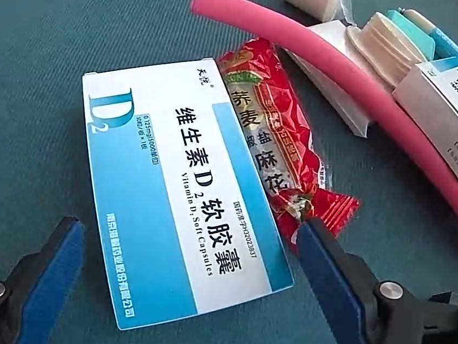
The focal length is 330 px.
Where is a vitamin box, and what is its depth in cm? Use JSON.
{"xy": [181, 184], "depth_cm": 12.6}
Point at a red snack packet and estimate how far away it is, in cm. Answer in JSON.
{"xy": [273, 141], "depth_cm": 14.2}
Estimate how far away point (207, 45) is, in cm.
19.8
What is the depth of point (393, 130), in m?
0.15
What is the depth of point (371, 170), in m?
0.17
